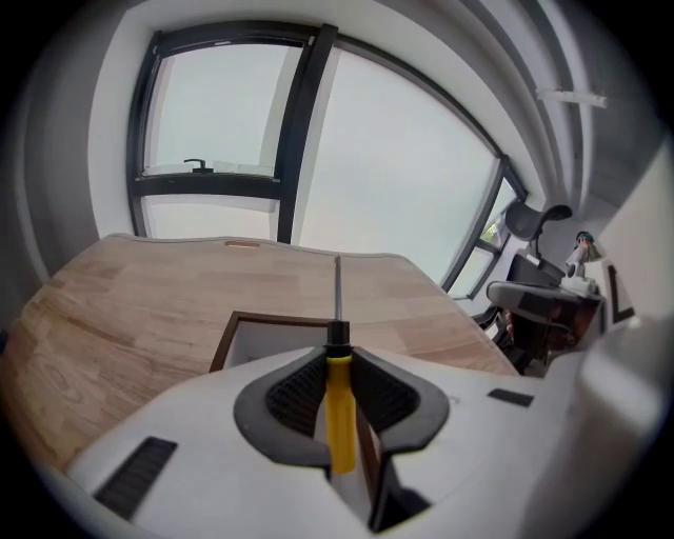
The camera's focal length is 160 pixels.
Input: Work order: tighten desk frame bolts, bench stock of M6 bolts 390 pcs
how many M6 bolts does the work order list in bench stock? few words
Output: 390 pcs
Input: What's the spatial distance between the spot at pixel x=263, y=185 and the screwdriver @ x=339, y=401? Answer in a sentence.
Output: It's about 85.8 centimetres.
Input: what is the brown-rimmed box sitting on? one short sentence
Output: The brown-rimmed box is on the wooden table.
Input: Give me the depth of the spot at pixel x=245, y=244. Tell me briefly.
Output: About 48.4 centimetres.
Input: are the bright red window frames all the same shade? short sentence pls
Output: The window frames aren't red, they're black.
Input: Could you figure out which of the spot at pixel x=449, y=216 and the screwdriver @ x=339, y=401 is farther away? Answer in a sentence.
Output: The spot at pixel x=449, y=216 is further.
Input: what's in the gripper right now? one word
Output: Screwdriver
